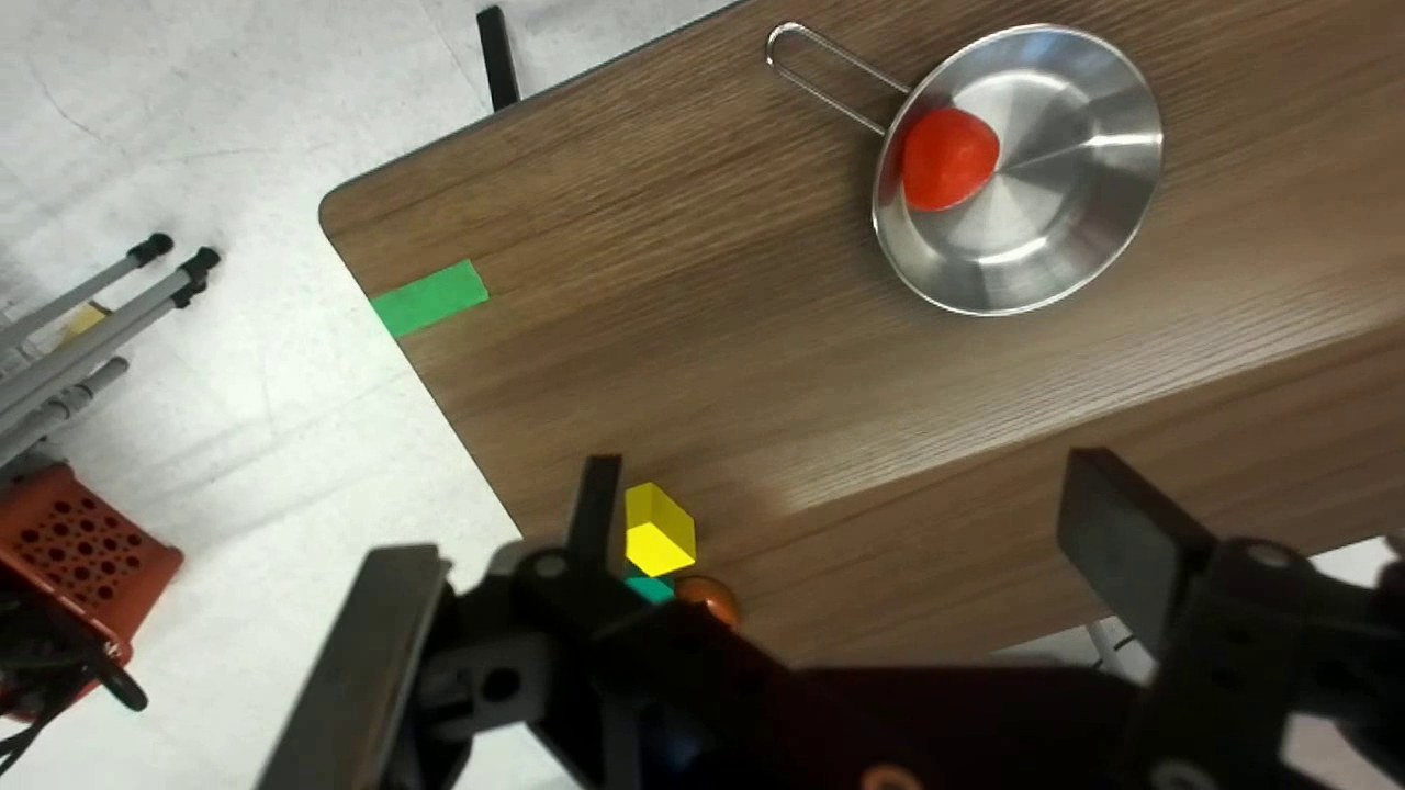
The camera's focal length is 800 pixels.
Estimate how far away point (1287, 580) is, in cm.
11.0
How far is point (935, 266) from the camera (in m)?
0.415
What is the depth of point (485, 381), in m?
0.443
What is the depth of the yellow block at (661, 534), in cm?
46.5
